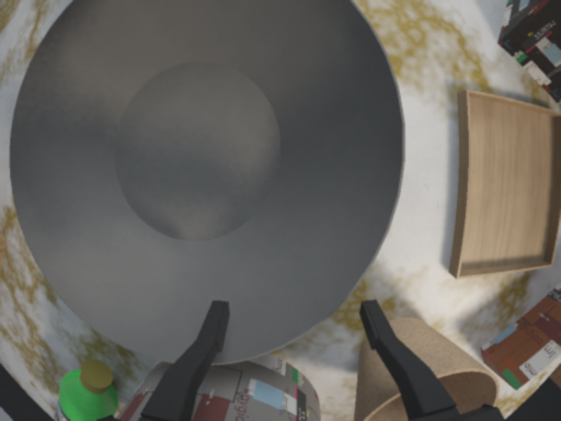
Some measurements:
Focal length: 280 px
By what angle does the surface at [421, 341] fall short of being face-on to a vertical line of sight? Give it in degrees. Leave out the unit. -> 79
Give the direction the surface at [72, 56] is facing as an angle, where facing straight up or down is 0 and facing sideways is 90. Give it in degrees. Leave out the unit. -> 49
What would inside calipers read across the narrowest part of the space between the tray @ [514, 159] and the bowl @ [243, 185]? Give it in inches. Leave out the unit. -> 3.1
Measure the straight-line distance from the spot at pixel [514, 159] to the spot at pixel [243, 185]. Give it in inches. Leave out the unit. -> 7.7
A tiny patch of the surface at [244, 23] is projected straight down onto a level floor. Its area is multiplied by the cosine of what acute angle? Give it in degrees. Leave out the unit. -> 43
